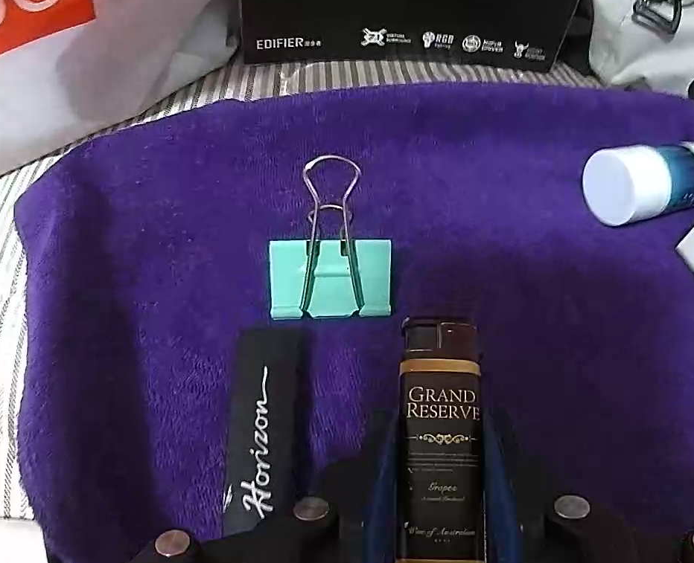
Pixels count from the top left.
I'd like the distance from the camera to the point at (328, 445). Measure in centimetres. Round it. Spell it out. Answer: Thirteen centimetres
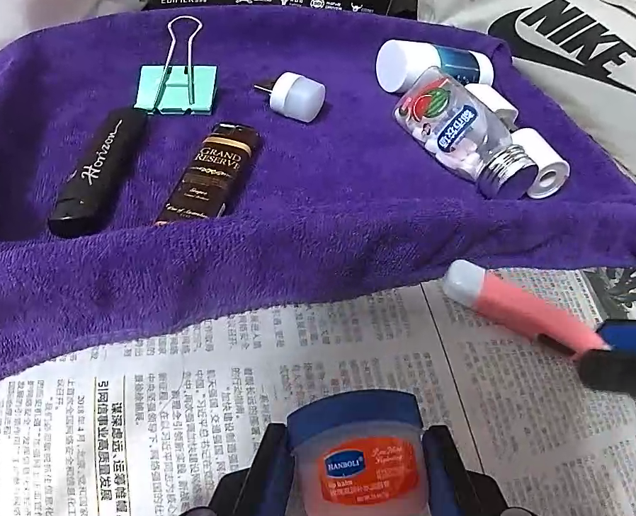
I'd like the distance from the camera to the point at (540, 361). Measure in centimetres. Round it. Spell it out. Answer: Sixteen centimetres
